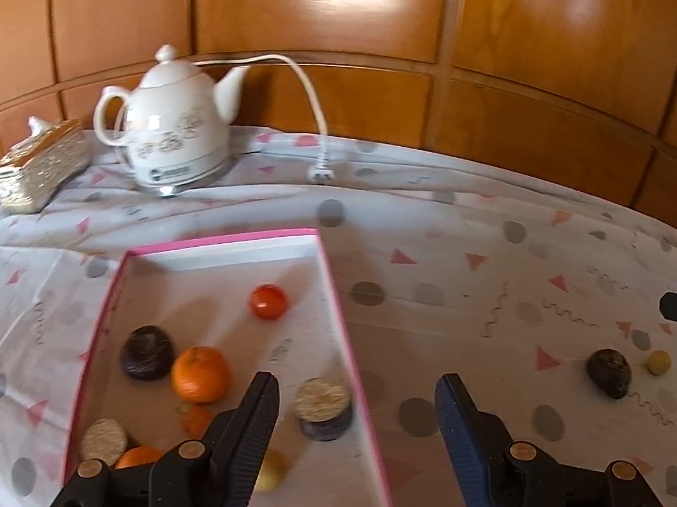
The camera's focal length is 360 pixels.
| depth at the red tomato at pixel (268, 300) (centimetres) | 26.9 |
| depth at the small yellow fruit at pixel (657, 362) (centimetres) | 26.3 |
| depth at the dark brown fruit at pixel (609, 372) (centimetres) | 24.6 |
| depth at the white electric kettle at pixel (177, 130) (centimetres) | 37.9 |
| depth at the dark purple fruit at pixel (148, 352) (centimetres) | 22.0 |
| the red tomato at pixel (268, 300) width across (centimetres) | 3.0 |
